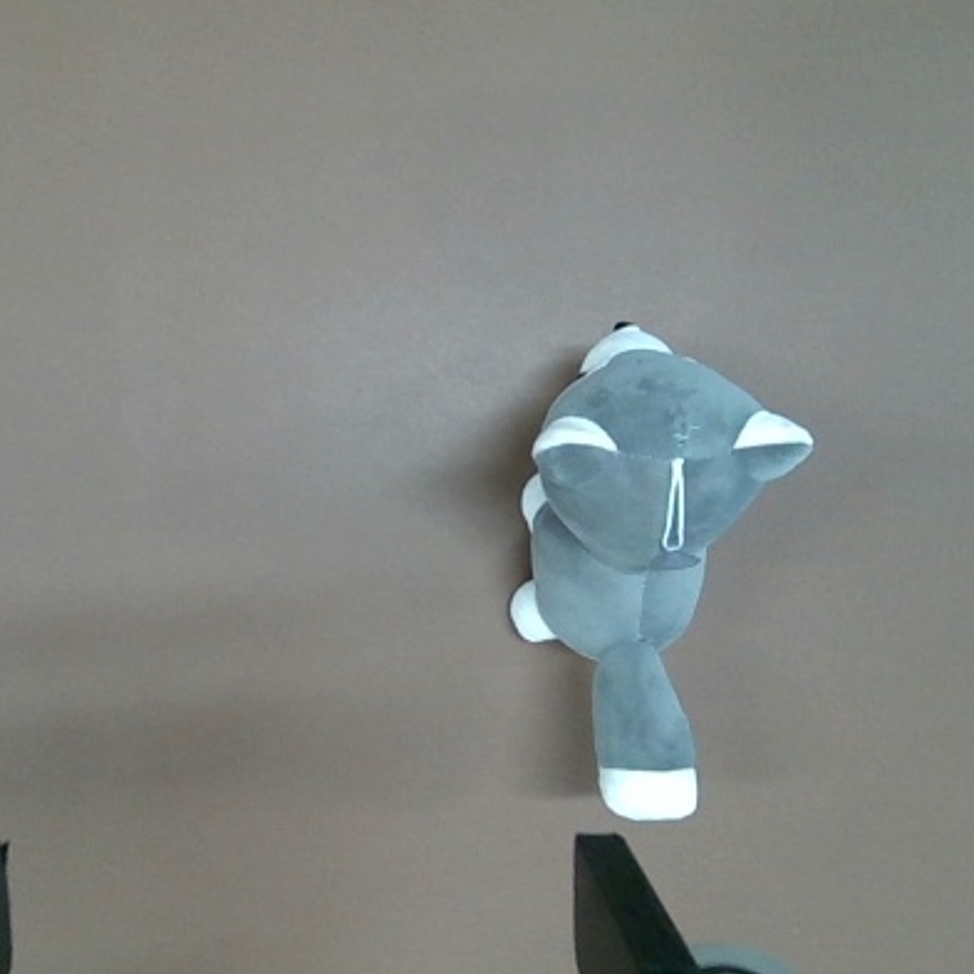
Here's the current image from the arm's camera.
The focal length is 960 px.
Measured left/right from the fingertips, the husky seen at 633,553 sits 15.9 centimeters right.
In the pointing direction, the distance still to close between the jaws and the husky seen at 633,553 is 33.8 centimeters.
